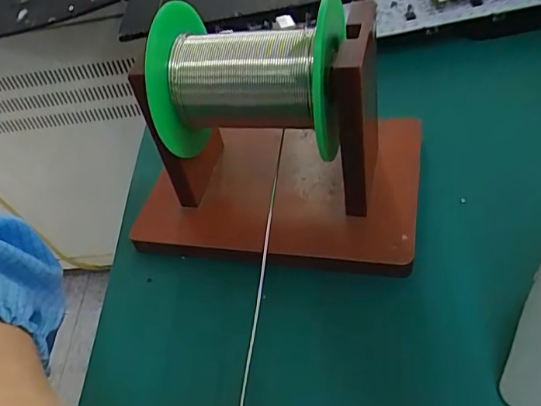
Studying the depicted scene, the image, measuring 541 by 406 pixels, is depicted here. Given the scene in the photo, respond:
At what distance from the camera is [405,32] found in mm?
323

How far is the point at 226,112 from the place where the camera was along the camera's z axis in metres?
0.22

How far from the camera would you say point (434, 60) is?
0.32 meters

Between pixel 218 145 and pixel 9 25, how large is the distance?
43.2 cm

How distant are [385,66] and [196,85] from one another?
0.15 meters

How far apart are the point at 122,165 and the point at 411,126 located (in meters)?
0.72

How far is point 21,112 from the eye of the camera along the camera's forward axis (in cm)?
82.5

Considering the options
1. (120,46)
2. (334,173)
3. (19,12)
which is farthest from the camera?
(120,46)

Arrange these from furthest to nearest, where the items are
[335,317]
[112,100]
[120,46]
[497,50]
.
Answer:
1. [112,100]
2. [120,46]
3. [497,50]
4. [335,317]

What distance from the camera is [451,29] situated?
1.062ft

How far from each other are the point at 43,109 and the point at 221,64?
2.327 feet

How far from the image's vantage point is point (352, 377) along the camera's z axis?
20.2 centimetres

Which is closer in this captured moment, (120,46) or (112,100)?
(120,46)

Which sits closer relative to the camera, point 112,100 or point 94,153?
point 112,100

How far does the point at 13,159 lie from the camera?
88.9 centimetres

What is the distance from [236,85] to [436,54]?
172mm

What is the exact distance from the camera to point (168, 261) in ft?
0.83

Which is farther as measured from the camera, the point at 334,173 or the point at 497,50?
the point at 497,50

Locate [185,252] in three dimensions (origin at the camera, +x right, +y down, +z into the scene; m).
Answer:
(-0.043, 0.025, 0.246)

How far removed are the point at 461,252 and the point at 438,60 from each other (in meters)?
0.15

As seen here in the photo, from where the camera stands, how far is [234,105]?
215mm

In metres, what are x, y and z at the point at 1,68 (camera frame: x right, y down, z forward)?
(-0.420, -0.210, 0.761)

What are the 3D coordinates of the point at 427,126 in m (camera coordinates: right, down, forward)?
(0.085, -0.041, 0.272)
